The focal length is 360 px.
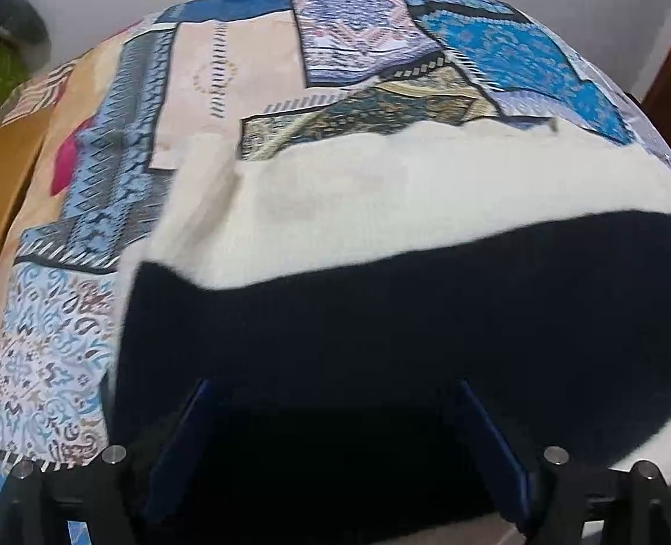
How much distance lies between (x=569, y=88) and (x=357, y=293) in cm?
48.4

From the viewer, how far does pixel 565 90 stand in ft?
1.210

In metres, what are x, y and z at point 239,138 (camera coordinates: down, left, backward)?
(-0.140, 0.099, -0.344)

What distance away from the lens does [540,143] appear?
0.614 feet

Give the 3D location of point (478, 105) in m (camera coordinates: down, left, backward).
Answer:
(-0.145, -0.123, -0.265)

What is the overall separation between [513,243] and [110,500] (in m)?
0.162

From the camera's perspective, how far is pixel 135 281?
125 millimetres

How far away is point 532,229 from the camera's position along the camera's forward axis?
14.2cm

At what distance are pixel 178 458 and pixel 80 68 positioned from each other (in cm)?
59.0

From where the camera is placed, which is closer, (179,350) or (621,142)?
(179,350)

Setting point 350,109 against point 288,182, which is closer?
point 288,182

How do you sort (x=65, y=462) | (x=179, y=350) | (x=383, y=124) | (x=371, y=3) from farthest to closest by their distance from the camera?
(x=371, y=3)
(x=383, y=124)
(x=65, y=462)
(x=179, y=350)

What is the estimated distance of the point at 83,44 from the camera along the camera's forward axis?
90.3 cm

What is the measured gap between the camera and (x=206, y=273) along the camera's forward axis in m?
0.137

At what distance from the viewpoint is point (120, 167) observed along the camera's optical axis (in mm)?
291

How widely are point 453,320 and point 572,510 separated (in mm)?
82

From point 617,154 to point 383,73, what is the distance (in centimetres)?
26.7

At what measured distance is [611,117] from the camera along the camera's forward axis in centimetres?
34.3

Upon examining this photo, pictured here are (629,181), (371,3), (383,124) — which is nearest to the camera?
(629,181)

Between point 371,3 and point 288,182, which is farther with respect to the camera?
point 371,3

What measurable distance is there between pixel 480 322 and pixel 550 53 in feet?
1.698

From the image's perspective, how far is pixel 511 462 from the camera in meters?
0.066

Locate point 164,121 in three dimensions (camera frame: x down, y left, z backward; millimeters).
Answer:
(-162, 180, -323)
